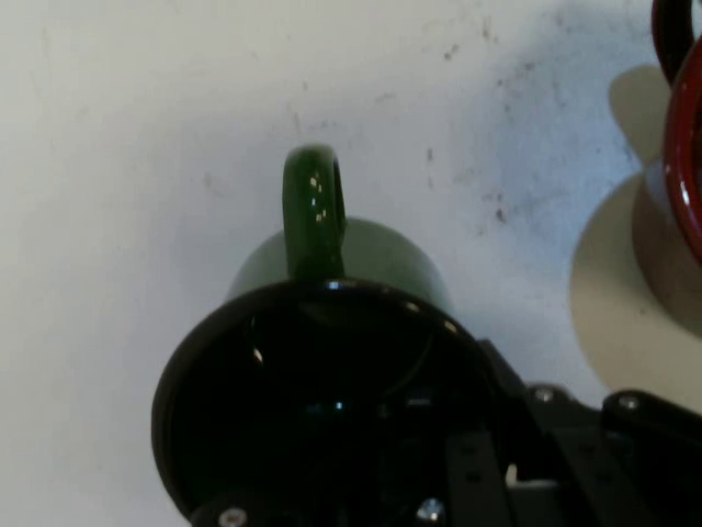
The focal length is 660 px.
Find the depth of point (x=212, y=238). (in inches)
11.1
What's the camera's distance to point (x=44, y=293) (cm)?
29.7
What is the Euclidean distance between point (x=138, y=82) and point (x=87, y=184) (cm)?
5.1
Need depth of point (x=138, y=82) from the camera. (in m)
0.301
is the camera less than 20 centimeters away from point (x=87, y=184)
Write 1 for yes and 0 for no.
0
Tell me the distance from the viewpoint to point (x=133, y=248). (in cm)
29.0
